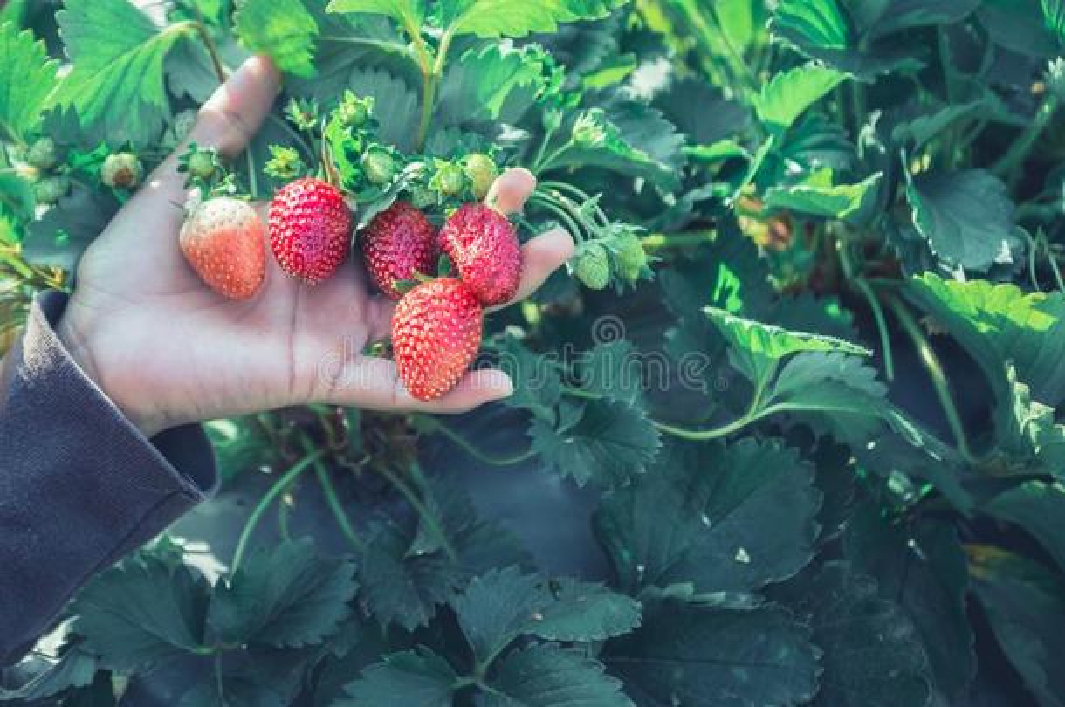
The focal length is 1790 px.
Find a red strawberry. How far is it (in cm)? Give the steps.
Pixel: (435, 336)
Edges: (421, 398), (449, 278)
Apparent size = sqrt((449 - 421)^2 + (398 - 278)^2) = 123 px
True size ≈ 4.0 cm
Distance from the camera = focal length * true size / apparent size = 1790 * 4.0 / 123 = 58.2 cm
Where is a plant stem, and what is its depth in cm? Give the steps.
Pixel: (933, 374)
Edges: (893, 295), (973, 459)
Apparent size = sqrt((973 - 893)^2 + (459 - 295)^2) = 182 px
True size ≈ 7.2 cm
Distance from the camera = focal length * true size / apparent size = 1790 * 7.2 / 182 = 70.8 cm
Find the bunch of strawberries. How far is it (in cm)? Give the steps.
Pixel: (386, 259)
Edges: (187, 217), (512, 297)
Apparent size = sqrt((512 - 187)^2 + (297 - 217)^2) = 335 px
True size ≈ 11.1 cm
Distance from the camera = focal length * true size / apparent size = 1790 * 11.1 / 335 = 59.3 cm
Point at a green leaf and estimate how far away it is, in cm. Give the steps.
Pixel: (713, 519)
Edges: (599, 540), (819, 500)
Apparent size = sqrt((819 - 599)^2 + (540 - 500)^2) = 224 px
True size ≈ 8.1 cm
Distance from the camera = focal length * true size / apparent size = 1790 * 8.1 / 224 = 64.7 cm
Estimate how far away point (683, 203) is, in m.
0.680
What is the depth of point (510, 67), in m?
0.635
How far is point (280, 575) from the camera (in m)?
0.623
